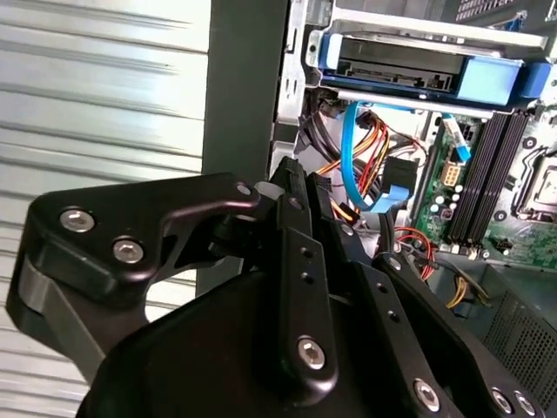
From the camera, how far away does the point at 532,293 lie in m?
0.329

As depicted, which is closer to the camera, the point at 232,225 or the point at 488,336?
the point at 232,225

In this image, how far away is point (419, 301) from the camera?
0.102m

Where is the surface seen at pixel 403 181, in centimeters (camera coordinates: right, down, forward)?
(5.3, -1.1, 14.5)

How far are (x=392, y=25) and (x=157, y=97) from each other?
24.8 cm

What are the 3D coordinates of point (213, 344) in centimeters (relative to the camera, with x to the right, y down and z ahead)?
(-1.2, 2.6, 6.5)

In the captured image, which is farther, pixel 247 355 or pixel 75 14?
pixel 75 14

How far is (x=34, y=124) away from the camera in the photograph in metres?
0.359

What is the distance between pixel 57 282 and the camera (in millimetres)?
67

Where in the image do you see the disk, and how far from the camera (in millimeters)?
(396, 67), 180 millimeters

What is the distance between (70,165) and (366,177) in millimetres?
312

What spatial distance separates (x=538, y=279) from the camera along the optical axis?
359mm

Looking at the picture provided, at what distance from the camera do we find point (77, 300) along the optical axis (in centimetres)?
6.6

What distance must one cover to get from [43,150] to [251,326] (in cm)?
39.5

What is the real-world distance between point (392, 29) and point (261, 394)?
18.0 cm

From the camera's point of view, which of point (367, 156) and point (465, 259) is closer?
point (367, 156)

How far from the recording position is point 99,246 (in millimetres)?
68

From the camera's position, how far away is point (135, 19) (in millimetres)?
320
